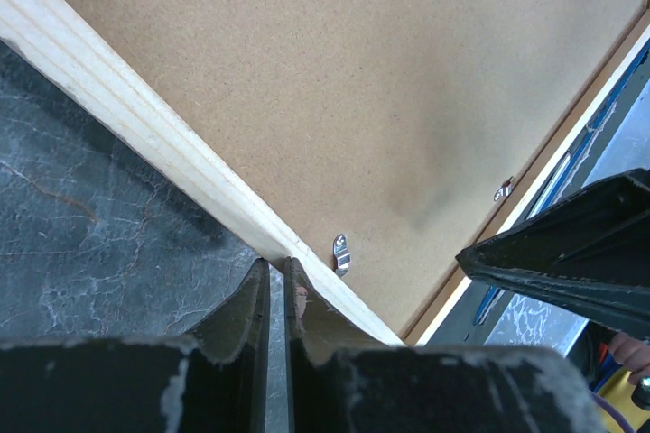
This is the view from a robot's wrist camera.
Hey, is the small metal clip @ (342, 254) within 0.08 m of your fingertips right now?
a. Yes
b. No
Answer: a
